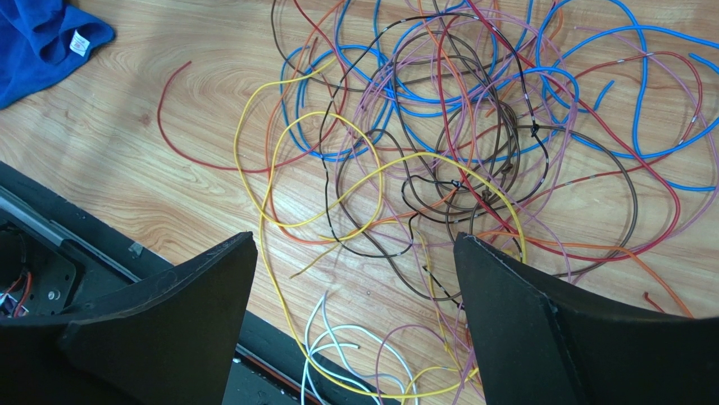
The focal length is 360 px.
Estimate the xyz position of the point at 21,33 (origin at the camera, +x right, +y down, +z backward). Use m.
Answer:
(-0.414, -0.208, -0.447)

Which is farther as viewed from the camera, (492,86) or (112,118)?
(112,118)

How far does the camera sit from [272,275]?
0.970 ft

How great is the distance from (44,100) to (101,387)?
1.735 ft

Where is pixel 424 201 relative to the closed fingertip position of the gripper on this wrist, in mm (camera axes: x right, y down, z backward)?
(50, -17, -108)

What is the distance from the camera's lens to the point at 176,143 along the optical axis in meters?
0.353

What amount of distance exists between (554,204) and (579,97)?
0.233 feet

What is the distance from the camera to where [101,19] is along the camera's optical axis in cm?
41.8

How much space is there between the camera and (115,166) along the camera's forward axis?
381 millimetres

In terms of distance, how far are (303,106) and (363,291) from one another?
15.5 cm

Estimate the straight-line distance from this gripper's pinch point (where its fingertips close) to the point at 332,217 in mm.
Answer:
135

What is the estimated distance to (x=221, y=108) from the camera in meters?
0.338

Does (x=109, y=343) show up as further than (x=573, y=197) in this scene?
No

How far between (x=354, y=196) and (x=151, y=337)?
8.28 inches

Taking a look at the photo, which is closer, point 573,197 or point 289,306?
point 573,197

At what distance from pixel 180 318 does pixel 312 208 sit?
0.205 m

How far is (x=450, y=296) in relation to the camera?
0.243m

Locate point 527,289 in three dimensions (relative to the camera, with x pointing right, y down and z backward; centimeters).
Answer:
(4.1, 2.1, -8.6)

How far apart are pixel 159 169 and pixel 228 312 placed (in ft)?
0.952

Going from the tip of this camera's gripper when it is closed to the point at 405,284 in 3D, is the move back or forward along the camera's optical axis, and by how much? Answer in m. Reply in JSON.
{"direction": "forward", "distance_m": 0.107}

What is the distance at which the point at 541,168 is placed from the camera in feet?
0.765

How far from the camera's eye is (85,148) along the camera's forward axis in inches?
15.83

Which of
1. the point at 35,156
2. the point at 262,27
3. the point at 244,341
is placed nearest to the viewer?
the point at 244,341

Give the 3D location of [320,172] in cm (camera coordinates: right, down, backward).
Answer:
(-2.8, -2.3, -29.2)

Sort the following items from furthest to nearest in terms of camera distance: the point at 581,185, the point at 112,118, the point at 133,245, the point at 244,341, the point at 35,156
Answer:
1. the point at 35,156
2. the point at 112,118
3. the point at 133,245
4. the point at 244,341
5. the point at 581,185

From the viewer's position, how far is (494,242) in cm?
23.9

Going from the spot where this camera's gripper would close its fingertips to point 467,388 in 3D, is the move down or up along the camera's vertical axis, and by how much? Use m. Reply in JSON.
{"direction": "down", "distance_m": 0.104}
